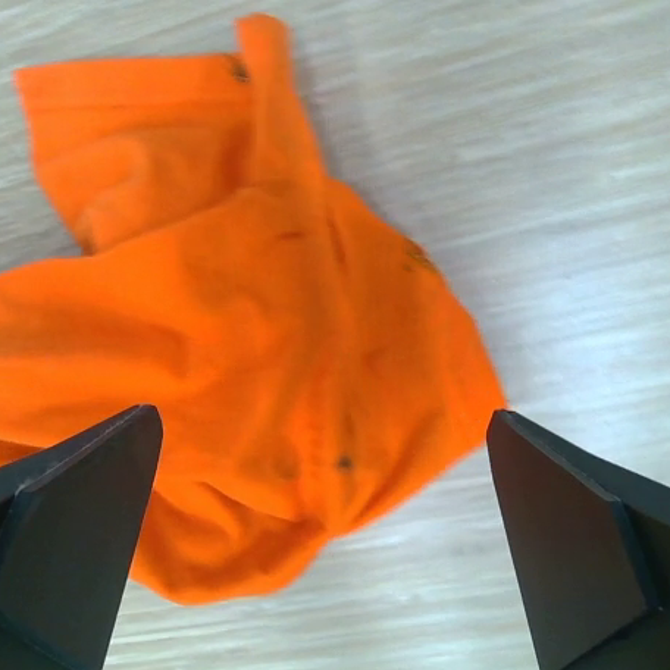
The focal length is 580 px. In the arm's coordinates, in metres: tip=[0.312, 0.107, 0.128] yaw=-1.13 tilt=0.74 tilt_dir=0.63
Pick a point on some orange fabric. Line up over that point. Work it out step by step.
Orange fabric: pixel (313, 366)
Going straight down, the gripper lands at: (360, 362)
Error right in the picture ~ -0.019 m
Error up in the picture ~ -0.002 m
Picture right, in the arm's axes = (cos(yaw), sin(yaw)) = (cos(-1.13), sin(-1.13)) = (0.427, -0.904)
Picture up, in the arm's axes = (-sin(yaw), cos(yaw)) = (0.904, 0.427)
Move = error right * picture right + error up * picture up = -0.019 * (0.427, -0.904) + (-0.002) * (0.904, 0.427) = (-0.010, 0.016) m
Goal = tip + move = (0.312, 0.107) + (-0.010, 0.016) = (0.302, 0.123) m
Length of the move = sqrt((-0.010)**2 + 0.016**2) = 0.019 m
Already lined up (within 0.02 m)? 0.019 < 0.02, so yes
